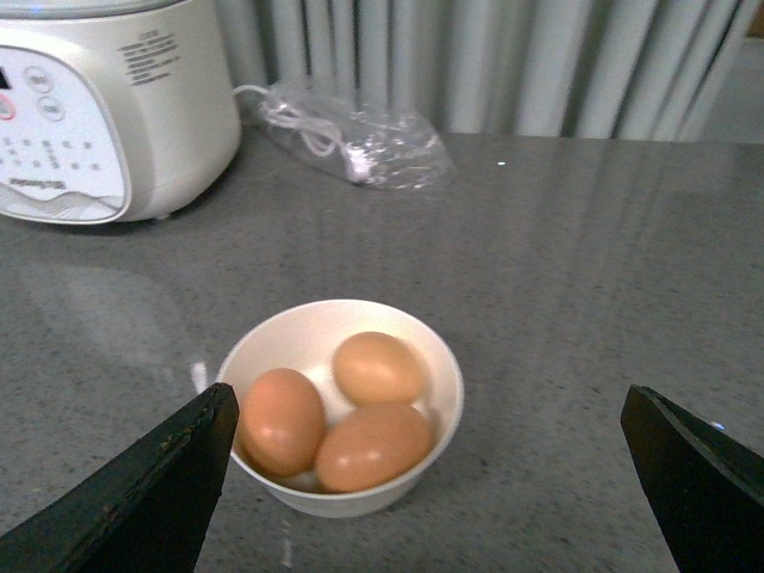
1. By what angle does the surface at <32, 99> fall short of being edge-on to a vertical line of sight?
1 degree
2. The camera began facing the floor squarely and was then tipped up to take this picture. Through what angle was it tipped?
51 degrees
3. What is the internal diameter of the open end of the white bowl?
11.0 centimeters
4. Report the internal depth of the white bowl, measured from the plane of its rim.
3.6 centimeters
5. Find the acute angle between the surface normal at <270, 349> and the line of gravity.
65 degrees
